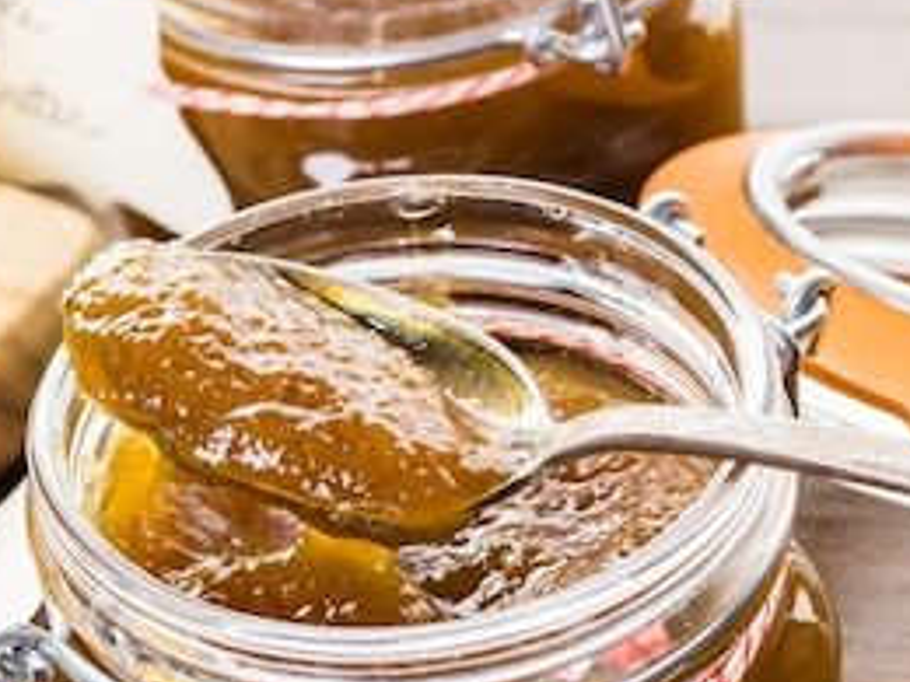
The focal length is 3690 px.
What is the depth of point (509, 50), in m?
0.484
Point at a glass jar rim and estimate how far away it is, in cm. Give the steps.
Position in the image: (460, 638)
Edges: (54, 596), (789, 477)
Apparent span = √((789 − 54)² + (596 − 477)²) = 745 px
True span ≈ 7.8 cm
Distance from the camera = focal length × true span / apparent span = 3690 × 7.8 / 745 = 38.6 cm
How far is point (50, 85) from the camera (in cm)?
55.6
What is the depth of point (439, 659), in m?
0.381
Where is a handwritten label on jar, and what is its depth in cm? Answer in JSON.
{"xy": [47, 61], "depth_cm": 55.2}
